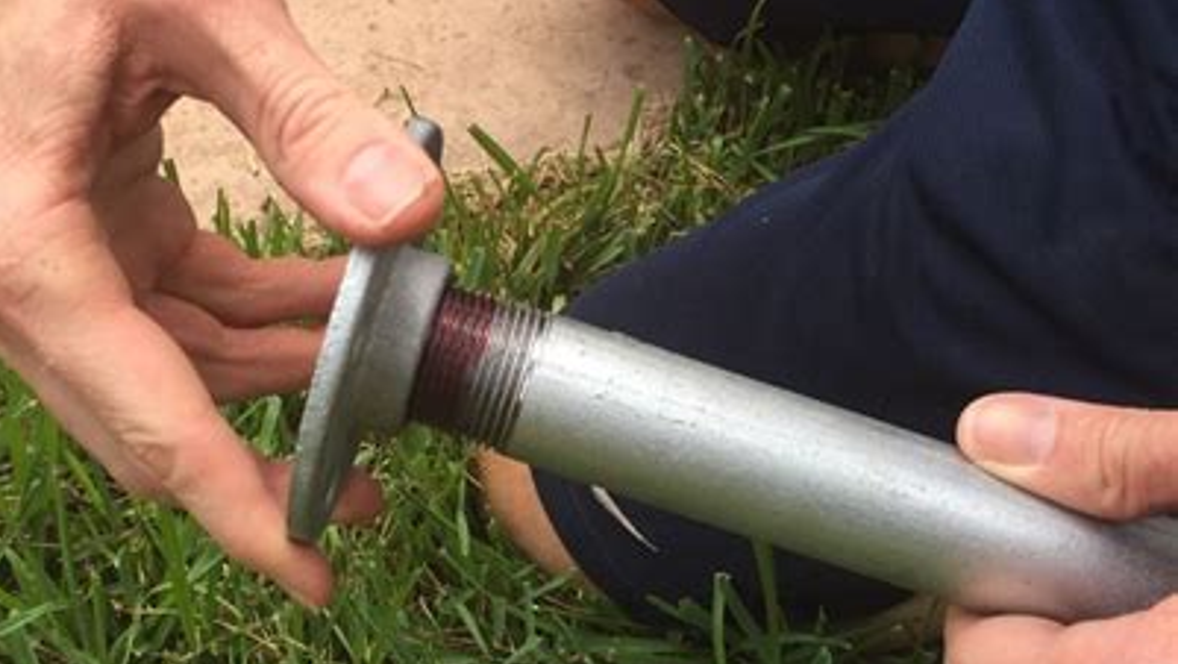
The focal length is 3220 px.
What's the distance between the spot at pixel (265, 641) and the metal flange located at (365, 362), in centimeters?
It comes to 26.0 centimeters.
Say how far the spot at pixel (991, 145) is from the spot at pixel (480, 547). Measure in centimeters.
They're about 19.4 centimeters apart.
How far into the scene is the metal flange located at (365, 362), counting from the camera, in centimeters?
Around 68.2 centimeters.
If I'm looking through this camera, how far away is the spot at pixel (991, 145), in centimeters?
87.1 centimeters from the camera.
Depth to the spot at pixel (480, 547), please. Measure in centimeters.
Estimated at 94.9 centimeters.
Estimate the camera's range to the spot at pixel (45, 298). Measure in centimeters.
It's 71.4 centimeters away.
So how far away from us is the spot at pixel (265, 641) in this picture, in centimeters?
92.8 centimeters, roughly.
